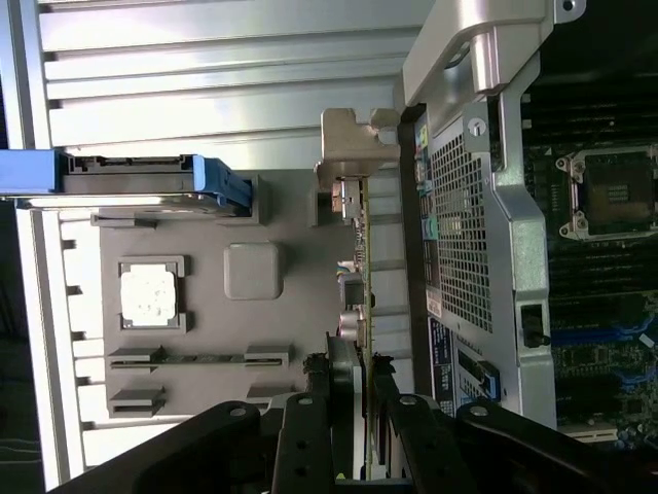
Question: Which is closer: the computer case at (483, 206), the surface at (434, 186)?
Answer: The closer one is the computer case at (483, 206).

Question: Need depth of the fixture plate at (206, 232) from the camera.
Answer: Depth: 341 millimetres.

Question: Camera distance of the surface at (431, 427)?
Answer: It's 87 millimetres away.

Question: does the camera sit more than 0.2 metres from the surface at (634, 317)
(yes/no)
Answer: yes

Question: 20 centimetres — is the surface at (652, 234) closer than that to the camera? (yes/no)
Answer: no

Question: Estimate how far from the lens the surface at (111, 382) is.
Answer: The depth is 342 millimetres.

